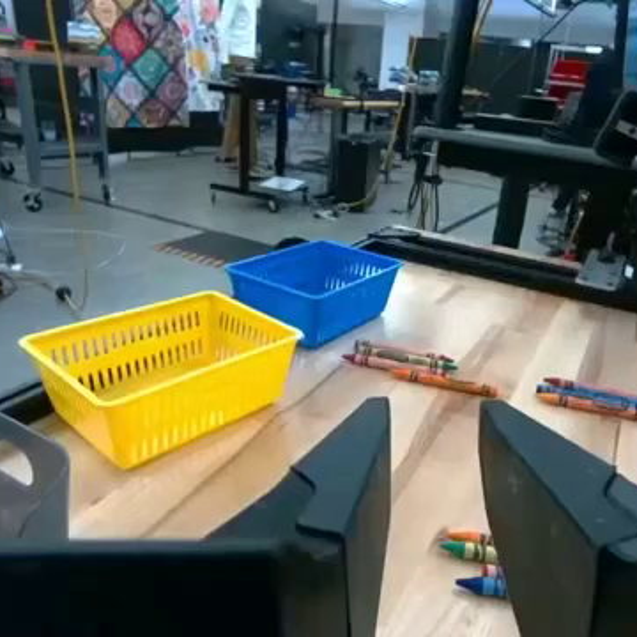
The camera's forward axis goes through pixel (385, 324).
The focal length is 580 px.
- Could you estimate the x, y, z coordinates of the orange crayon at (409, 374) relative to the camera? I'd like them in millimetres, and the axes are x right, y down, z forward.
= (21, 43, 488)
